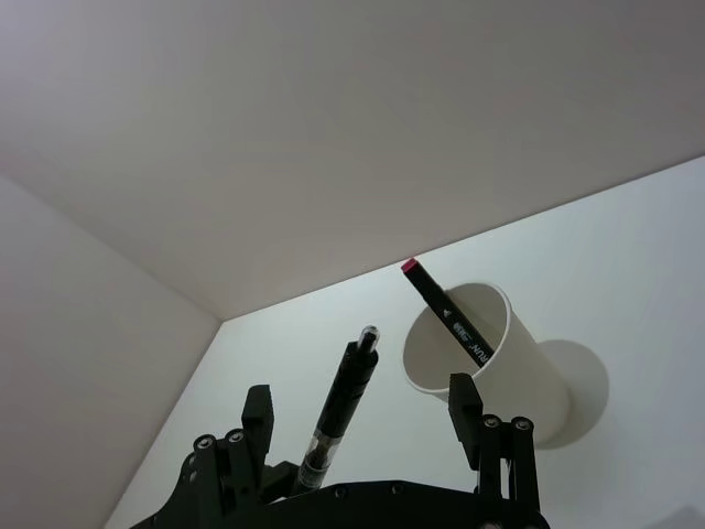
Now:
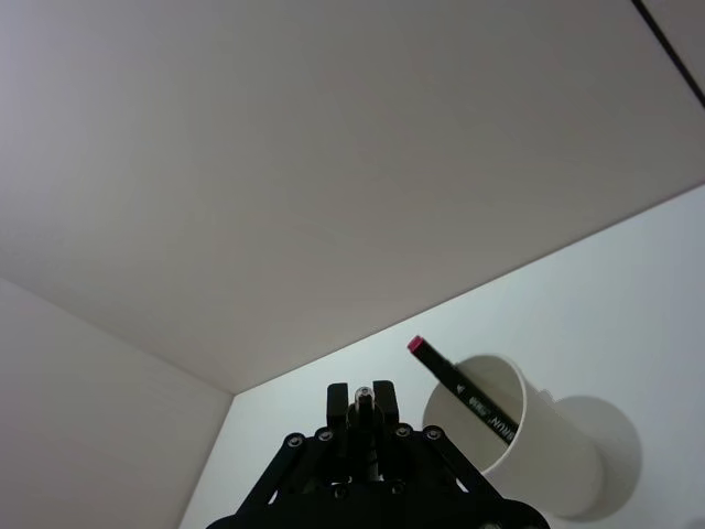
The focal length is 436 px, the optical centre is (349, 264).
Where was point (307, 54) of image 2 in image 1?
out of view
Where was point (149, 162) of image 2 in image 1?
[180, 47]
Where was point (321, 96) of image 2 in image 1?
[370, 23]
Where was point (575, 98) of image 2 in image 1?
[613, 90]
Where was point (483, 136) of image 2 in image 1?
[515, 106]
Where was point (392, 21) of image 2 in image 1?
out of view
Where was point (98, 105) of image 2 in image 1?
out of view
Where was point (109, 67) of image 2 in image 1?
out of view
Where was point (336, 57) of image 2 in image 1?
out of view
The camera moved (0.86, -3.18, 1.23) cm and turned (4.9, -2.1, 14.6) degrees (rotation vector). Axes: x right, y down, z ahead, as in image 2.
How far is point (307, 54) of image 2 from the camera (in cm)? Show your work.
In image 1: out of view, so can't triangulate
Depth ≈ 38.3 cm
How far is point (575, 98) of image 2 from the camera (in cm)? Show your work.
In image 1: (613, 90)
Lens distortion: small
Corrected for the turn = (613, 90) rotated by (-4.9, 2.1, -14.6) degrees = (578, 67)
Shift in y = 67 - 98 = -31 px
Pixels from centre = 67 - 264 = -197 px
Depth = (focal length × move down - pixels from centre × move ahead) / shift = (436 × (-3.18) - (-197) × 1.23) / (-31) = (-1386.48 - (-242.31)) / (-31) = -1144.17 / (-31) = 36.9 cm
